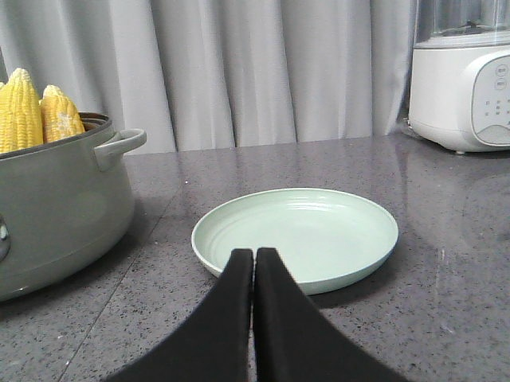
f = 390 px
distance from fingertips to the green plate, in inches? roughly 12.1 inches
